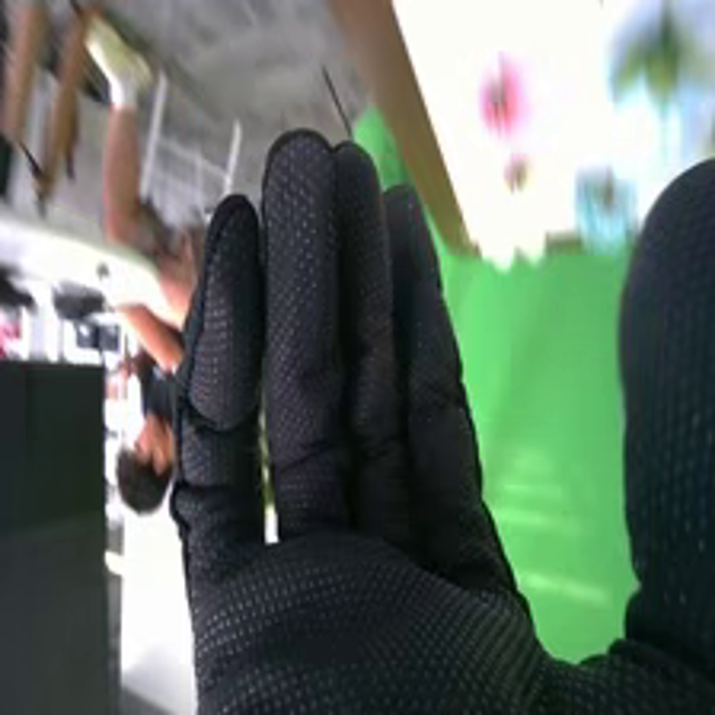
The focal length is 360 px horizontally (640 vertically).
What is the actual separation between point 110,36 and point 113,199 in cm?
36.2

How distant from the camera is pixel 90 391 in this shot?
61.5 cm

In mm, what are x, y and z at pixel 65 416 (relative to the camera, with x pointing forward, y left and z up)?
(576, 477, -56)

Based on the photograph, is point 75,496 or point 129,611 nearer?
point 75,496

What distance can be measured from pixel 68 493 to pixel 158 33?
1.312 meters

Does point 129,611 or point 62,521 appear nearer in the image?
point 62,521

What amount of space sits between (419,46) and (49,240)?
0.490 meters

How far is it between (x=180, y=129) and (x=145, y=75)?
1.346ft

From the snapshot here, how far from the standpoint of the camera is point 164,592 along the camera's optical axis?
284.6 cm

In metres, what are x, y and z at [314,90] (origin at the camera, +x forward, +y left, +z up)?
(1.643, 0.213, 0.680)

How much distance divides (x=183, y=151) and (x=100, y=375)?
1.778m

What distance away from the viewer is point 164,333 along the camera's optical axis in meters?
1.601

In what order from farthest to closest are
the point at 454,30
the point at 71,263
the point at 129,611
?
1. the point at 129,611
2. the point at 71,263
3. the point at 454,30

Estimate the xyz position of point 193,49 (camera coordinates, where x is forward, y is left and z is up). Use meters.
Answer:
(1.522, 0.715, 0.732)

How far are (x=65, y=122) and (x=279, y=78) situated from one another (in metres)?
1.021

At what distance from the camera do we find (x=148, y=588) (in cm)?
289.4

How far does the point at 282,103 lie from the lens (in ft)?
5.732

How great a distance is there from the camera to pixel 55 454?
0.560 meters

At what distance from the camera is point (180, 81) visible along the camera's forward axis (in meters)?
1.681

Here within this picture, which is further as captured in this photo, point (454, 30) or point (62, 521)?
point (62, 521)

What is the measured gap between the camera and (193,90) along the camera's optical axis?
5.691 feet

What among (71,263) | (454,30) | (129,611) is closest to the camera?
(454,30)

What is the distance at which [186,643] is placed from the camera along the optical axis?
2772mm
